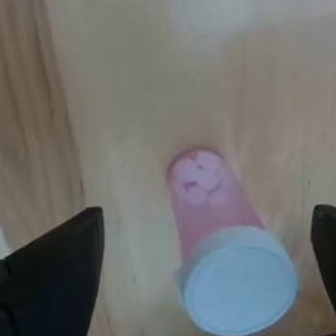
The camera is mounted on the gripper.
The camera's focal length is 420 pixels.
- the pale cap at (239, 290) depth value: 9 cm
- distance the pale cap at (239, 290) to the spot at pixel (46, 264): 4 cm
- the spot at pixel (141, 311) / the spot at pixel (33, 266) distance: 11 cm
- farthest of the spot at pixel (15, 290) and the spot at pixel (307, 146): the spot at pixel (307, 146)
